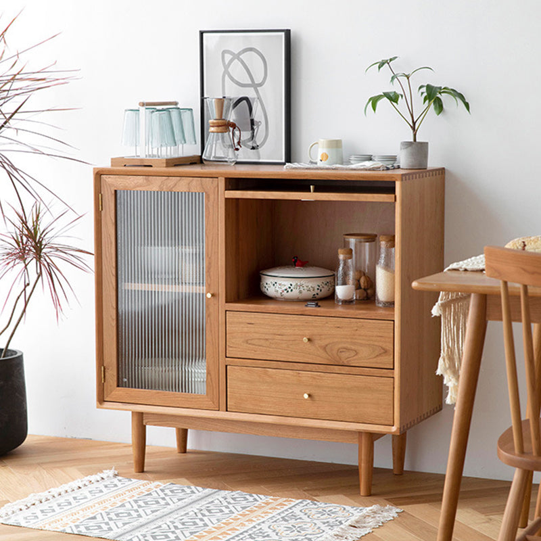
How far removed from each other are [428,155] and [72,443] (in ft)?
6.46

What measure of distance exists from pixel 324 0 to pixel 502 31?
69cm

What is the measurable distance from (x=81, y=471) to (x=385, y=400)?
1.32m

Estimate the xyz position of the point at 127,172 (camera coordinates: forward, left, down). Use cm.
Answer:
(525, 49, -34)

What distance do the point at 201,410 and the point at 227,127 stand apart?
1013 millimetres

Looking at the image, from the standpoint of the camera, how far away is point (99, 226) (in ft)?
17.6

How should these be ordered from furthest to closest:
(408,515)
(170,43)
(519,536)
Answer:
1. (170,43)
2. (408,515)
3. (519,536)

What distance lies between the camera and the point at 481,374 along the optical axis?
534 centimetres

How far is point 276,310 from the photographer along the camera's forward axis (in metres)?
5.01

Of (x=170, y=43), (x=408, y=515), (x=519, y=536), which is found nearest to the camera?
(x=519, y=536)

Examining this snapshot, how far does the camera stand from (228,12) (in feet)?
18.4

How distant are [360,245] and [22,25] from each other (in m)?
1.80

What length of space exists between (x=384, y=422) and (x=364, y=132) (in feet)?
3.69

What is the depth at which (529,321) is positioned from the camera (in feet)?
10.6

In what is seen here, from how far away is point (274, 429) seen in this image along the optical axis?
516cm

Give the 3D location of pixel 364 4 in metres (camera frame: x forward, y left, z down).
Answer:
(5.33, -0.33, -0.93)

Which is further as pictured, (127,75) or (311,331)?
(127,75)

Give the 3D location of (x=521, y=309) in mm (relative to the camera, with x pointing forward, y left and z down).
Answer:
(3494, -575, 89)

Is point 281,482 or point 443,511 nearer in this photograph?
point 443,511

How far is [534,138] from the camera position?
508 cm

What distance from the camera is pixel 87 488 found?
17.1 ft

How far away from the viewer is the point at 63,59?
6.03 meters
